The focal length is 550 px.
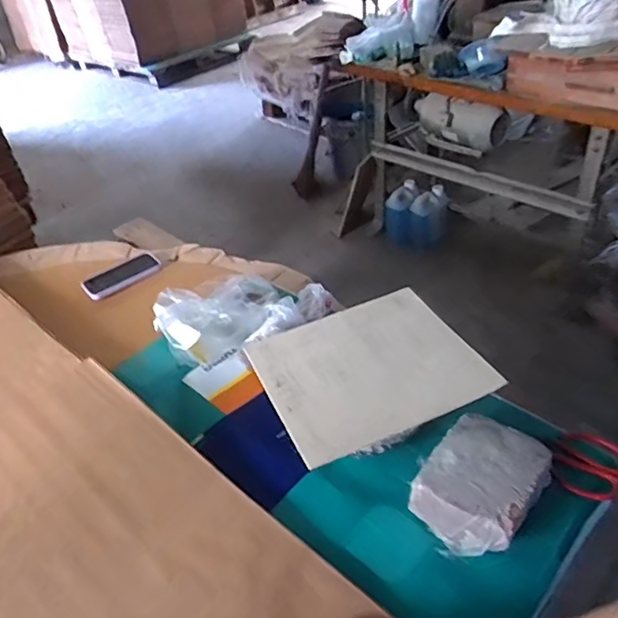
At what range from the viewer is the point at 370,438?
67.3 cm

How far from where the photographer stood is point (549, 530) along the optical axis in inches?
24.78

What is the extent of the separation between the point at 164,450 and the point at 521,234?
180.3cm

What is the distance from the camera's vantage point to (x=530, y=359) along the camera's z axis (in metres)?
1.855

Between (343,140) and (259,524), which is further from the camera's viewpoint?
(343,140)

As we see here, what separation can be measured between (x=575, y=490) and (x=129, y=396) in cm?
60.0

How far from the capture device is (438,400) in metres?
0.696

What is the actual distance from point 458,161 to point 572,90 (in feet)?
2.038

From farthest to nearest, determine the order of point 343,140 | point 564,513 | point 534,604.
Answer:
point 343,140, point 564,513, point 534,604

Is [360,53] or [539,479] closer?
[539,479]

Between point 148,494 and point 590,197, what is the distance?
63.70 inches

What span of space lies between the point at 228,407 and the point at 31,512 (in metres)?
0.281

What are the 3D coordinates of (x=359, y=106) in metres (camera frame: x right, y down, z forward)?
(0.243, -0.967, 2.649)

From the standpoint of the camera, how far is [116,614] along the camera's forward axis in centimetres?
58.7

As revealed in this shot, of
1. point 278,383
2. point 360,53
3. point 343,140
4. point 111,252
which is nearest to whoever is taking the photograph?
point 278,383

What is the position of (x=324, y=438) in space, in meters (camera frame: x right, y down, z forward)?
(0.019, 0.157, 0.672)

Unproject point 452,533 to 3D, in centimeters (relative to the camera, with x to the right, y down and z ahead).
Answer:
(16.1, 25.2, 62.3)

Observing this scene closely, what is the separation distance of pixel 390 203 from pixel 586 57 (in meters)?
1.075

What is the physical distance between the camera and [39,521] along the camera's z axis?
660 millimetres

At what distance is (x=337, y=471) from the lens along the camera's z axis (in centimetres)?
72.9

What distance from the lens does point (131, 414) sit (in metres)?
0.775

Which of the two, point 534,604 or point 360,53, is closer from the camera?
point 534,604

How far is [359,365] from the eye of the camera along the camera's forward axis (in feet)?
2.520
